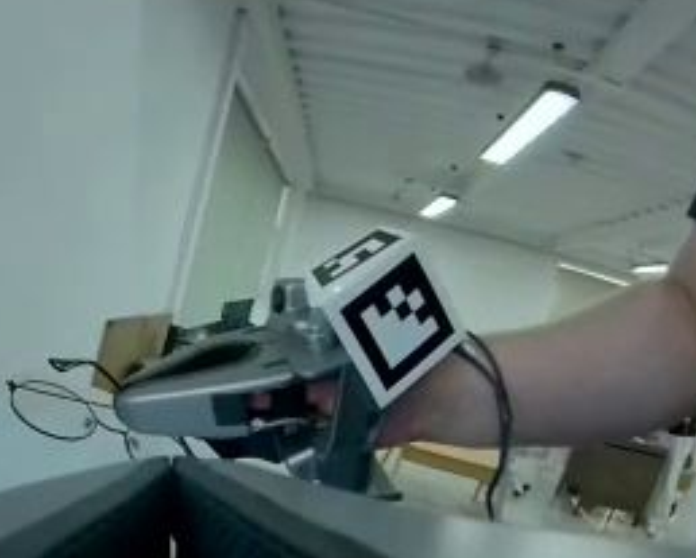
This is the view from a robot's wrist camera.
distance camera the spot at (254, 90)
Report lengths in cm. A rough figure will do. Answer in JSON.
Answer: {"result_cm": 281}
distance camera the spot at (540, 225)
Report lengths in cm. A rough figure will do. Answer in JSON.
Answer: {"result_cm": 511}
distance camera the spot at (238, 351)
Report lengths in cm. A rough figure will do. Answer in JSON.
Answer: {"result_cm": 25}
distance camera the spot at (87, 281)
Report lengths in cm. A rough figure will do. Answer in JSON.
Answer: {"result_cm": 111}
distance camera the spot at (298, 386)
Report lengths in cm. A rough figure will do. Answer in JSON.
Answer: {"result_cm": 21}
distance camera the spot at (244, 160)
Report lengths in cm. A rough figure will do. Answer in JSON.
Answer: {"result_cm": 308}
